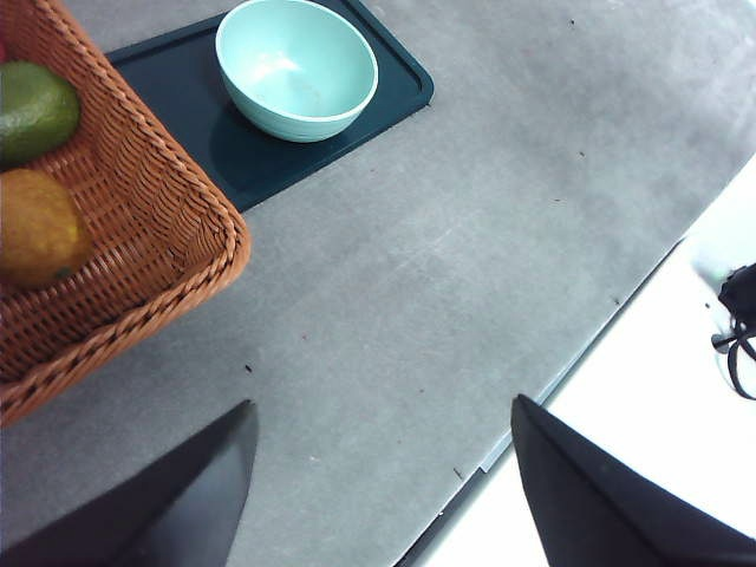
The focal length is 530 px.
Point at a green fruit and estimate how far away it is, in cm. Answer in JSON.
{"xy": [36, 109], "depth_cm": 32.4}
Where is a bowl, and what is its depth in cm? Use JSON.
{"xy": [297, 70], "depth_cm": 45.9}
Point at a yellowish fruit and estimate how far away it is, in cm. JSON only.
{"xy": [38, 228], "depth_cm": 29.7}
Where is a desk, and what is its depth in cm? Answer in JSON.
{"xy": [449, 272], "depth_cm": 43.5}
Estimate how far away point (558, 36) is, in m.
0.61
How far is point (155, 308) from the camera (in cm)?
29.1
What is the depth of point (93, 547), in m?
0.07
